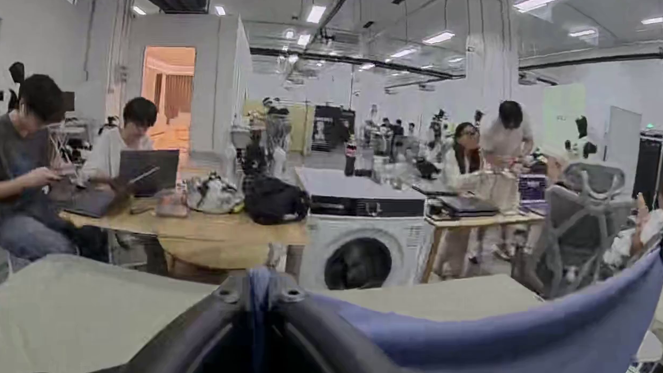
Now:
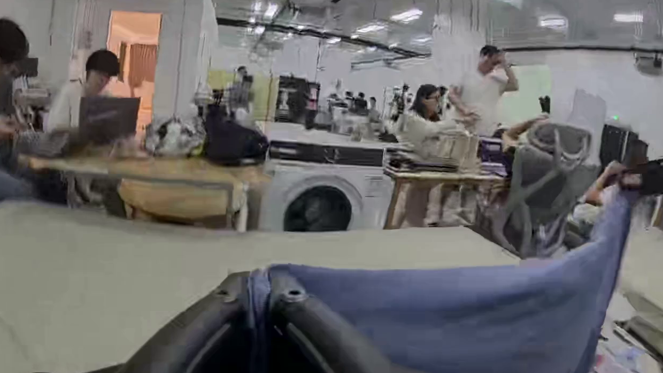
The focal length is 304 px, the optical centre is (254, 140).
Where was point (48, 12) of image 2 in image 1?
[84, 48]
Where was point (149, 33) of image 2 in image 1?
[184, 65]
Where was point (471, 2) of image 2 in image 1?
[502, 21]
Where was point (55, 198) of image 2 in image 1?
[96, 248]
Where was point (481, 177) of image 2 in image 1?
[520, 218]
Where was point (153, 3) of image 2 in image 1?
[187, 37]
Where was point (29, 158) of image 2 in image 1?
[70, 215]
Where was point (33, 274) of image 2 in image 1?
[79, 340]
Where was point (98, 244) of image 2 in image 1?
[142, 306]
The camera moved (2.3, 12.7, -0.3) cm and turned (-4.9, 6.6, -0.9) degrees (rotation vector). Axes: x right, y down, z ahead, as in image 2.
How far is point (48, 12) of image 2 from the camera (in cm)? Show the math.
Same point in image 1: (84, 48)
Lens distortion: too large to triangulate
Depth by eye: about 466.6 cm
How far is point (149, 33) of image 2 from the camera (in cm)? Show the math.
Same point in image 1: (184, 65)
Lens distortion: too large to triangulate
Depth by eye: about 573.0 cm
